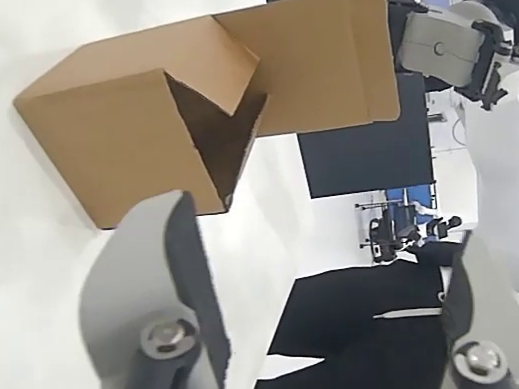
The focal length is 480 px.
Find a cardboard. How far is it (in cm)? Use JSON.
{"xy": [139, 116], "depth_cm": 22.4}
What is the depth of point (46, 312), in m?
0.232
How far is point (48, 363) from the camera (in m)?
0.228
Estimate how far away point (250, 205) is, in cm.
53.0
